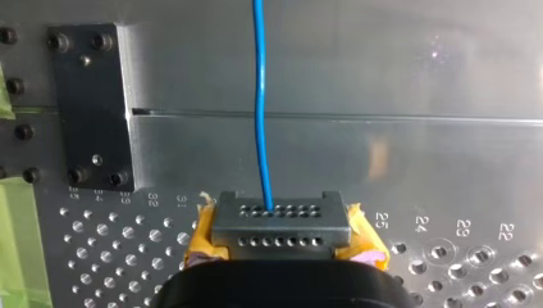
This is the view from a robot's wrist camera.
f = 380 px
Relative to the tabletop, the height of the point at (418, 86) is 0.0 cm.
